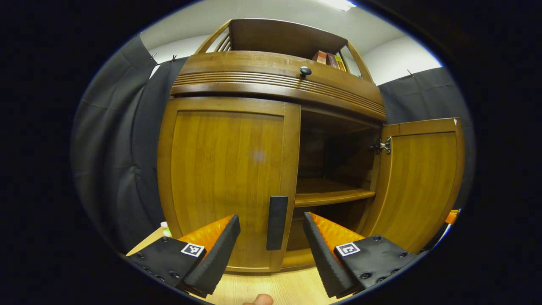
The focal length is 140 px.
Between the spot at (316, 81) and the spot at (351, 128), what's the distance?
A: 61 millimeters B: 115 millimeters C: 217 millimeters

C

Between the spot at (211, 229) and the spot at (237, 84), what's the distance?
A: 134 millimeters B: 266 millimeters

B

Between the spot at (255, 255) and the spot at (266, 181), what's the distance?
A: 137 millimeters B: 221 millimeters

B

